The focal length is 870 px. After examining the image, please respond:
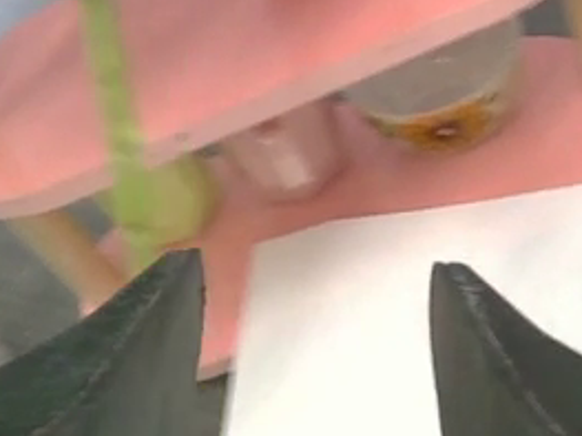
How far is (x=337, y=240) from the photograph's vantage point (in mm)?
540

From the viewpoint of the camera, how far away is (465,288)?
12.3 cm

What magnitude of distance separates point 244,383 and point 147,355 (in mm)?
405

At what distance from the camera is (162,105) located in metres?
0.422

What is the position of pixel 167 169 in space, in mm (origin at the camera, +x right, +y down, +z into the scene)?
(-77, -31, 546)

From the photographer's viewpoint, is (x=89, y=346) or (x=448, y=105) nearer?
(x=89, y=346)

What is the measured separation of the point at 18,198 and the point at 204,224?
18.6cm

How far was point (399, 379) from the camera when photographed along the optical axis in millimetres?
477

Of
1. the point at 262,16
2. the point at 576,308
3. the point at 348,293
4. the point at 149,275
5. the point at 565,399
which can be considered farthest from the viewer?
the point at 348,293

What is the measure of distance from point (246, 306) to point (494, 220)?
0.523 ft

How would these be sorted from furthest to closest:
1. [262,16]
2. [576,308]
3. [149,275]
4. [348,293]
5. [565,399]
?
[348,293] > [576,308] > [262,16] > [149,275] > [565,399]

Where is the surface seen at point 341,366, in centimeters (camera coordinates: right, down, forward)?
(2.9, 8.3, 49.2)

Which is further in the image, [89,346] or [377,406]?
[377,406]

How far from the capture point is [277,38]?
0.418 metres

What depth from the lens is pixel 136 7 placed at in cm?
49.0

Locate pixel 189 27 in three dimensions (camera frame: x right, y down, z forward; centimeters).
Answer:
(-5.3, -10.1, 45.6)

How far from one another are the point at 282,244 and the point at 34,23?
0.670ft

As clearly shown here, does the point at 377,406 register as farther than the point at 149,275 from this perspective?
Yes

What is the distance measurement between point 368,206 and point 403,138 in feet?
0.183

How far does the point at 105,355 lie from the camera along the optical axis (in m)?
0.100

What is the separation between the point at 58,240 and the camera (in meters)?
0.534

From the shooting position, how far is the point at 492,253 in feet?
1.629

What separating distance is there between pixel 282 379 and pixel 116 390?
411 mm
